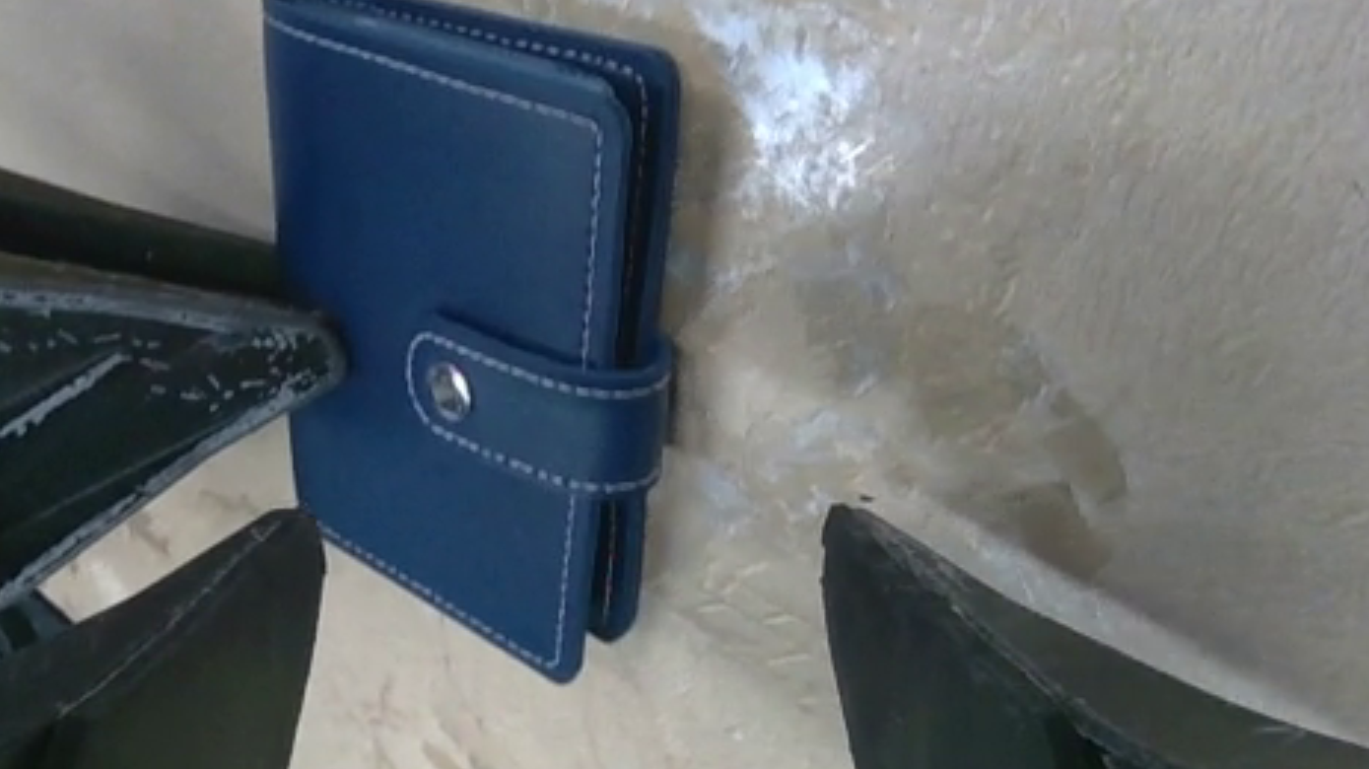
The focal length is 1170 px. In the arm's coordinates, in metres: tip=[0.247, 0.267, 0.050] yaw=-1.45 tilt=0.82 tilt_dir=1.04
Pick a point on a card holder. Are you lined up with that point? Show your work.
Card holder: pixel (471, 161)
Where the gripper would land if lowered straight down: (730, 433)
Error right in the image ≈ -0.034 m
Error up in the image ≈ 0.039 m
Image right, in the arm's axes = (cos(yaw), sin(yaw)) = (cos(-1.45), sin(-1.45)) = (0.121, -0.993)
Image up, in the arm's axes = (-sin(yaw), cos(yaw)) = (0.993, 0.121)
Move = error right × image right + error up × image up = -0.034 × (0.121, -0.993) + 0.039 × (0.993, 0.121) = (0.035, 0.038) m
Goal = tip + move = (0.247, 0.267) + (0.035, 0.038) = (0.282, 0.305) m
Distance to move = √(0.035² + 0.038²) = 0.052 m
Lined up (within 0.02 m)? 0.052 ≥ 0.02, so no
